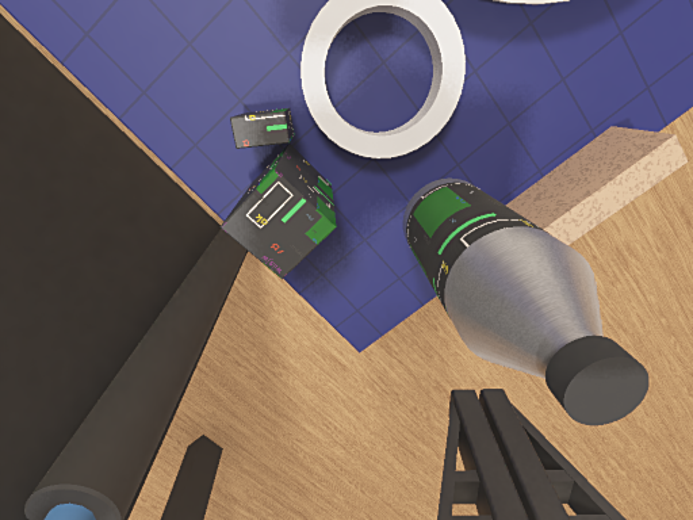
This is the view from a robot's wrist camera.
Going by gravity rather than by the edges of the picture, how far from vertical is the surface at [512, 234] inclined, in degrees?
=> 0°.
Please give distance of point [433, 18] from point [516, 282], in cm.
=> 18 centimetres.
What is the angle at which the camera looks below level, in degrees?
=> 67°.
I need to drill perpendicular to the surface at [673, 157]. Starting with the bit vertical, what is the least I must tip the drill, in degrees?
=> 0°.
